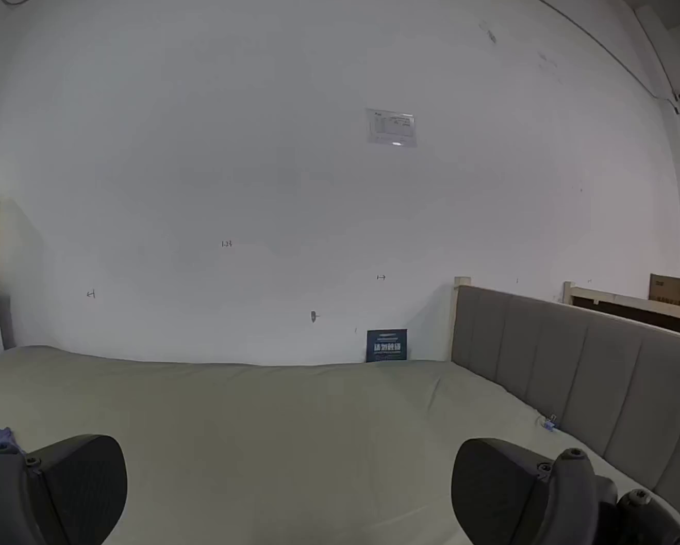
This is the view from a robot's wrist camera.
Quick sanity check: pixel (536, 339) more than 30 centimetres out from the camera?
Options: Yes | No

Yes

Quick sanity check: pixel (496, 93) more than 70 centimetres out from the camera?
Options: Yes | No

Yes

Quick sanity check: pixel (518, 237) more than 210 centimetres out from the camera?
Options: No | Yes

No

